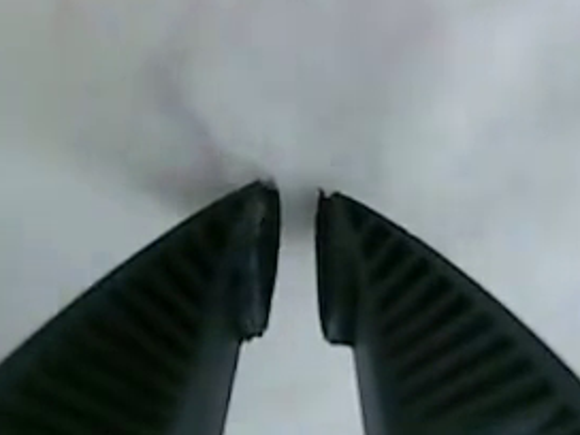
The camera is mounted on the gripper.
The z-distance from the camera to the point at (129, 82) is 13.3 cm.
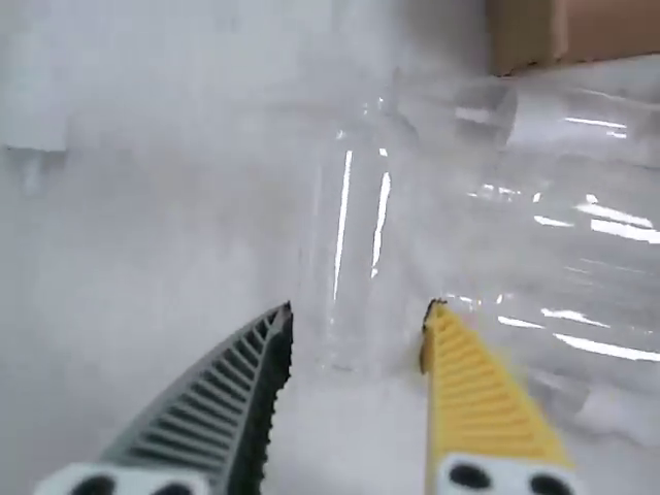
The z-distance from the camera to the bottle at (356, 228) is 19.5 cm.
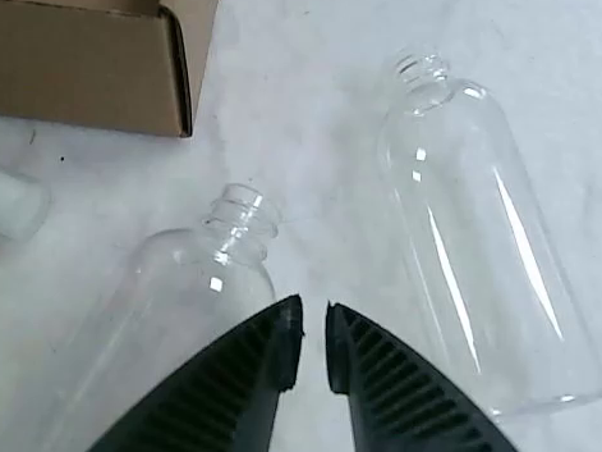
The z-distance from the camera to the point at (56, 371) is 16.2 cm.
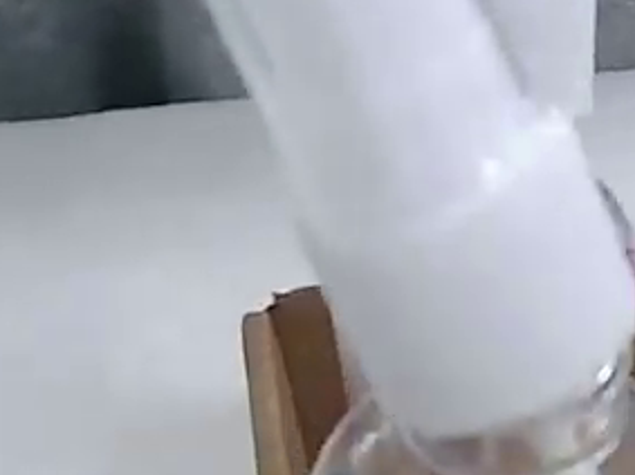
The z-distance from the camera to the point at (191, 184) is 32.2 cm.
